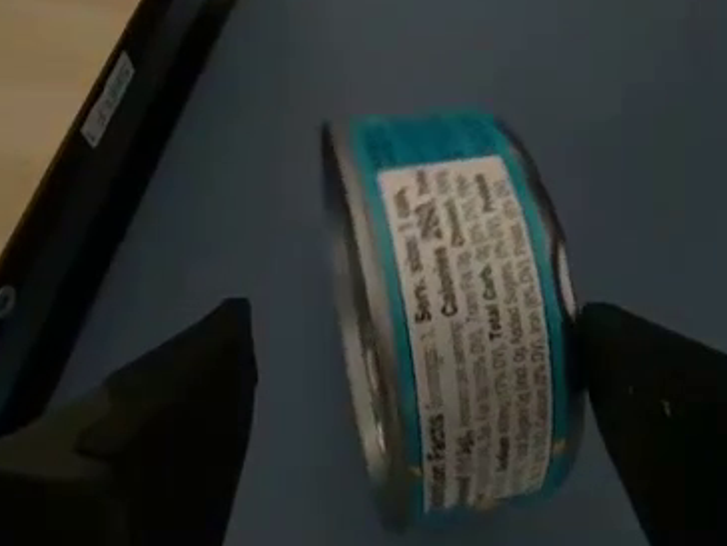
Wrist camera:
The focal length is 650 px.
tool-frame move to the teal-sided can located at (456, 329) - Right: 0.4cm, then up: 0.5cm, then back: 0.6cm
